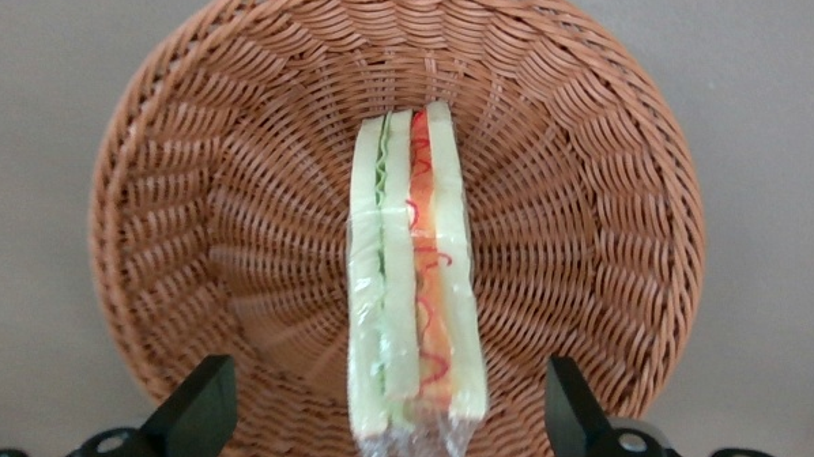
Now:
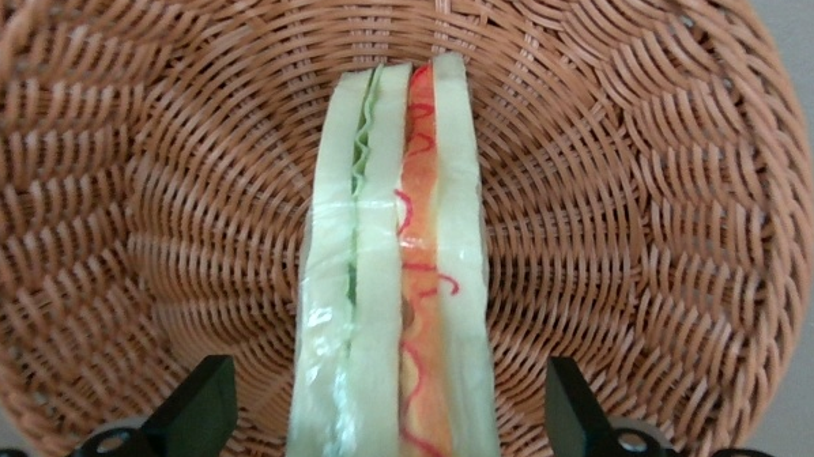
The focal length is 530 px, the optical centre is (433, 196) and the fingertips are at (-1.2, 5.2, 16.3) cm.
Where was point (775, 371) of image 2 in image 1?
[688, 312]
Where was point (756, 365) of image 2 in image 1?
[673, 309]
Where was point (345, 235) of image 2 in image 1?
[374, 232]
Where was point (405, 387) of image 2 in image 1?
[420, 324]
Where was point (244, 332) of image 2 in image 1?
[300, 315]
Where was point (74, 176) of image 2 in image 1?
[174, 206]
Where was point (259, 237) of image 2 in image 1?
[308, 242]
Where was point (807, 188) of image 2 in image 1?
[691, 180]
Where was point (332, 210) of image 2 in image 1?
[365, 216]
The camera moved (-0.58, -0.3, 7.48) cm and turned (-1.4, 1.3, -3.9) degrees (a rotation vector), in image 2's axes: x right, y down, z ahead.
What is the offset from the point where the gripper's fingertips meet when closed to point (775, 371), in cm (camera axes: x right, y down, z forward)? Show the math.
Same point in image 1: (688, 312)
Lens distortion: small
Without the rotation = (688, 312) rotated by (1.4, -1.3, 3.9) degrees = (664, 314)
Disparity in x = 664 - 775 = -111 px
Pixels from centre = 664 - 433 = 231 px
Depth = (focal length * move right - pixels from centre * move ahead) / disparity = (530 * (-0.58) - 231 * 7.48) / (-111) = (-307.4 - 1727.88) / (-111) = -2035.28 / (-111) = 18.3 cm
Right of the camera ~ 11.9 cm
Down from the camera ~ 6.2 cm
Offset = (right, down, depth) - fingertips = (11.9, 6.2, 18.3) - (-1.2, 5.2, 16.3) = (13.1, 1.0, 2.0) cm
If I closed now, would that point be between the fingertips? no
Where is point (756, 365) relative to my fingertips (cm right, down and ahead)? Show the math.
Same point in image 1: (673, 309)
Lens distortion: small
Without the rotation = (673, 309) rotated by (1.4, -1.3, 3.9) degrees = (650, 310)
Disparity in x = 650 - 756 = -106 px
Pixels from centre = 650 - 433 = 217 px
Depth = (focal length * move right - pixels from centre * move ahead) / disparity = (530 * (-0.58) - 217 * 7.48) / (-106) = (-307.4 - 1623.16) / (-106) = -1930.56 / (-106) = 18.2 cm
Right of the camera = (x - centre x) * depth / focal length = (756 - 433) * 18.2 / 530 = 11.1 cm
Down from the camera = (y - centre y) * depth / focal length = (365 - 196) * 18.2 / 530 = 5.8 cm
Offset = (right, down, depth) - fingertips = (11.1, 5.8, 18.2) - (-1.2, 5.2, 16.3) = (12.3, 0.6, 1.9) cm
If I closed now, would that point be between the fingertips? no
